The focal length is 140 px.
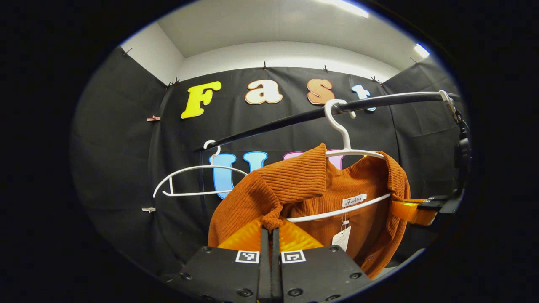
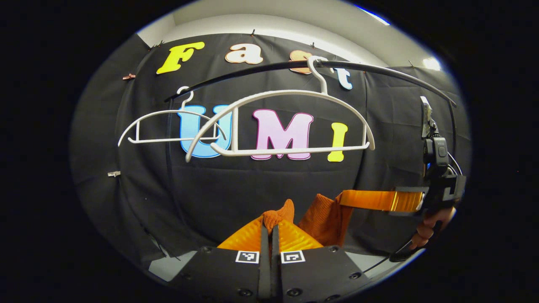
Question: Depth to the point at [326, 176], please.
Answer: Approx. 0.779m

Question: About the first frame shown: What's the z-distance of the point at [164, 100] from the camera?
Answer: Approx. 0.778m

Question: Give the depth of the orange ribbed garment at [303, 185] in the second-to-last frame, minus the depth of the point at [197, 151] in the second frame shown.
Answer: -0.466m

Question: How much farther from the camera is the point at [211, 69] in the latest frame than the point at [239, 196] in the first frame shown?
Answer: 0.445m

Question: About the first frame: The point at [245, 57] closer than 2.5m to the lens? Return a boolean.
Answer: True

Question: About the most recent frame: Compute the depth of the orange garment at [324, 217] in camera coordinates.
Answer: Approx. 0.170m

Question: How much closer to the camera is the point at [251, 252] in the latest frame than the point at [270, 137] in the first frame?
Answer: 0.668m

